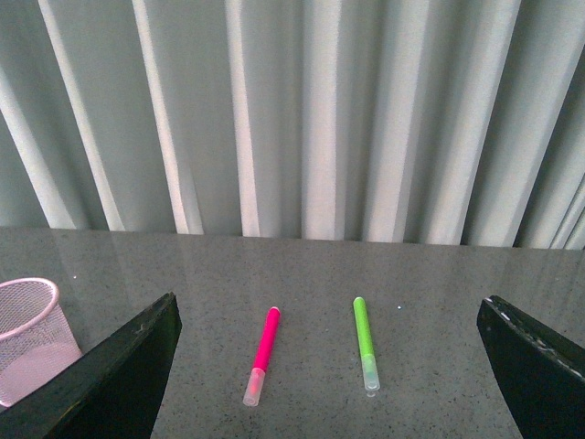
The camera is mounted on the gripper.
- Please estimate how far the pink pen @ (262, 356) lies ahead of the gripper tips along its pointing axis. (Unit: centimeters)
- 20.2 cm
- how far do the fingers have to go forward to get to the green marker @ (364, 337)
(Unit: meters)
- 0.229 m
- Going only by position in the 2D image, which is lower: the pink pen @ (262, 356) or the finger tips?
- The pink pen @ (262, 356)
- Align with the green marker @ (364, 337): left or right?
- Right
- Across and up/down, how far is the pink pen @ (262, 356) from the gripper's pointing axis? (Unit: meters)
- 0.043 m to the left, 0.262 m down
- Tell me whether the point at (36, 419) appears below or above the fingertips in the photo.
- Below
